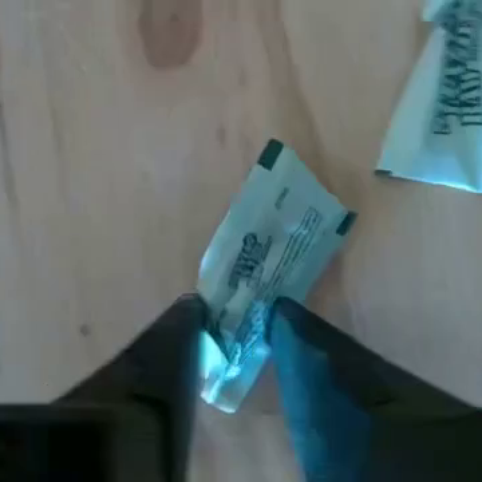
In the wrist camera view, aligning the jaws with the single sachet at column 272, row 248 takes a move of 0.7 centimeters right and 2.0 centimeters up.
